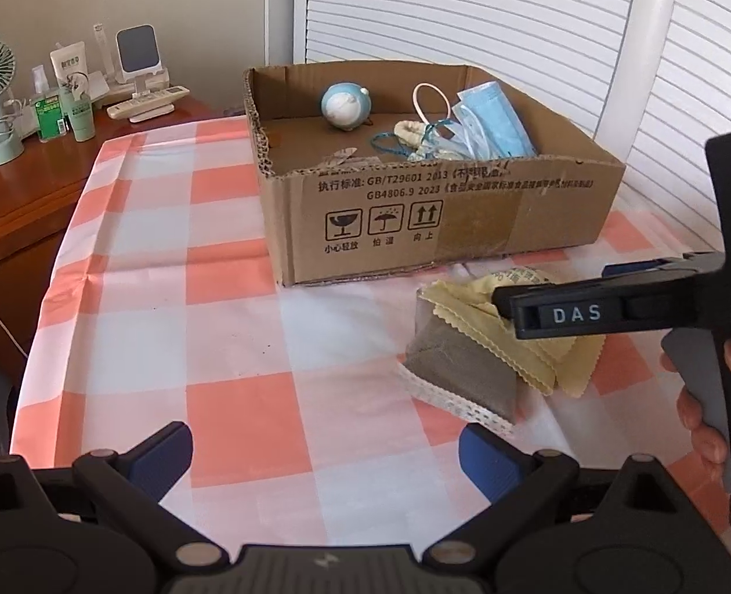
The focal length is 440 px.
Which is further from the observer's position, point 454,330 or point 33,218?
point 33,218

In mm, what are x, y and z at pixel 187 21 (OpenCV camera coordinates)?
(-358, -592, 725)

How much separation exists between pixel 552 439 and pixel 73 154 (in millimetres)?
638

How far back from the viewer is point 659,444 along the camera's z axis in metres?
0.194

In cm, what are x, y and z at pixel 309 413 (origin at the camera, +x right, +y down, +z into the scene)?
(-2.6, 5.5, 19.7)

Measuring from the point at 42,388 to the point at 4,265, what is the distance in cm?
37.1

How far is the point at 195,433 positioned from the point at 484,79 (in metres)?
0.430

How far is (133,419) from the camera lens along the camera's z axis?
0.180 meters

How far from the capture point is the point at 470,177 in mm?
230

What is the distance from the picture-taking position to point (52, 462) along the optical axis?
0.493 feet

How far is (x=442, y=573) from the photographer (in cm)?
5.3

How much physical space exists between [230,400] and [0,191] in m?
0.517

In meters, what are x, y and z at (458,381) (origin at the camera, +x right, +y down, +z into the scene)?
(0.044, 0.039, 0.199)

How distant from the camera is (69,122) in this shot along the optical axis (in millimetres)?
487

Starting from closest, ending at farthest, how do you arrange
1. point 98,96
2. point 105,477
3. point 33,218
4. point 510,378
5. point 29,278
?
point 105,477
point 510,378
point 33,218
point 29,278
point 98,96

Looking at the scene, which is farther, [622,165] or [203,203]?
[203,203]

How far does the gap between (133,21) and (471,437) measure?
0.934m

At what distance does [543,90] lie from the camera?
530 millimetres

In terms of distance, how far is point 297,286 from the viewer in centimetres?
25.5

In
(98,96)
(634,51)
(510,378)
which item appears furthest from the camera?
(98,96)

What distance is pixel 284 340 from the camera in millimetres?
226

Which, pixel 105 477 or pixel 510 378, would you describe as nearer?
pixel 105 477

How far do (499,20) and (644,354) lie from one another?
1.715ft
